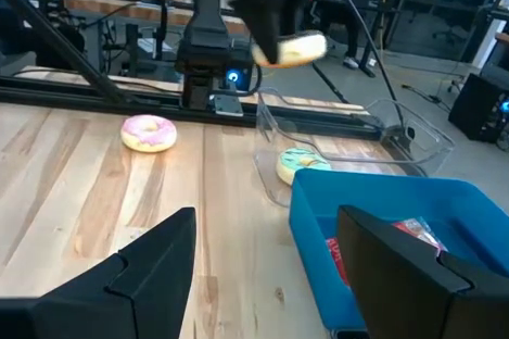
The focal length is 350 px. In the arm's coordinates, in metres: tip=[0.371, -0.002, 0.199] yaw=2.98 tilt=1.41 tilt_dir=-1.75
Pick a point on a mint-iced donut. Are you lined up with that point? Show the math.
Mint-iced donut: pixel (297, 158)
Where the gripper would land if it went straight down: below the picture
Error right in the picture ≈ 0.091 m
Error up in the picture ≈ 0.373 m
Picture right, in the arm's axes = (cos(yaw), sin(yaw)) = (cos(2.98), sin(2.98)) = (-0.987, 0.161)
Picture up, in the arm's axes = (-sin(yaw), cos(yaw)) = (-0.161, -0.987)
Move = error right × picture right + error up × picture up = 0.091 × (-0.987, 0.161) + 0.373 × (-0.161, -0.987) = (-0.150, -0.353) m
Target = tip + move = (0.371, -0.002) + (-0.150, -0.353) = (0.221, -0.355) m
Length of the move = √((-0.150)² + (-0.353)²) = 0.384 m
Lined up (within 0.02 m)? 0.384 ≥ 0.02, so no
